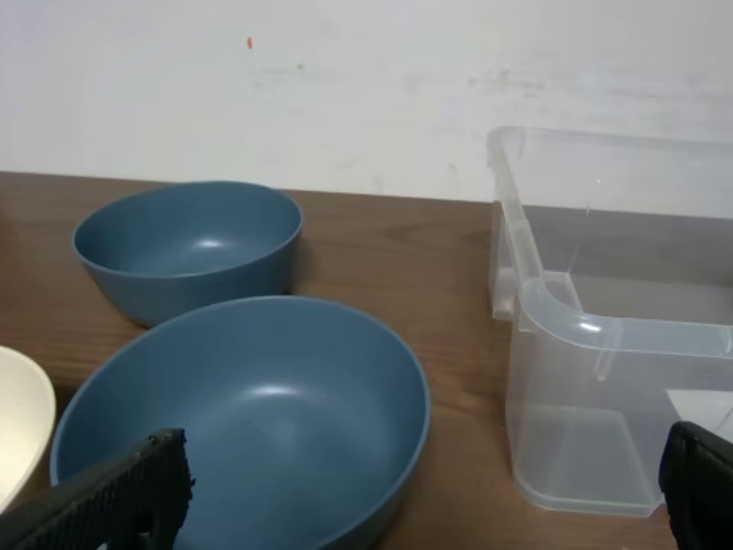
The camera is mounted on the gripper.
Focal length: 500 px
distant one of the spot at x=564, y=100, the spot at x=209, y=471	The spot at x=564, y=100.
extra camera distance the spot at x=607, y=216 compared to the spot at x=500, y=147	66 mm.
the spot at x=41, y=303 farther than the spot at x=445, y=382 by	83 mm.
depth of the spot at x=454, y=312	414 mm.
